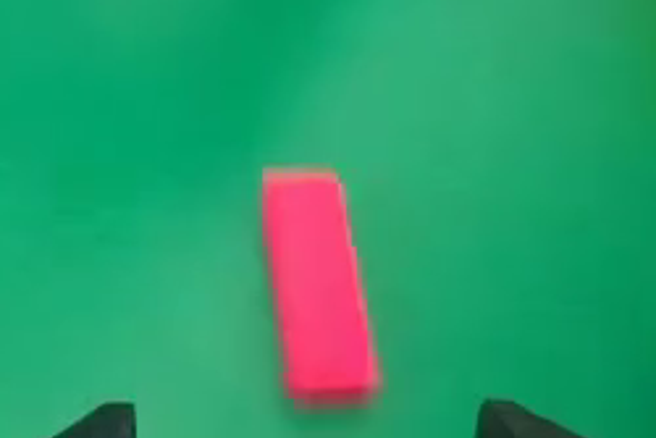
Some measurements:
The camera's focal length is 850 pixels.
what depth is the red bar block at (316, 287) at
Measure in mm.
262
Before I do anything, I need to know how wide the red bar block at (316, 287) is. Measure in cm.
2.8
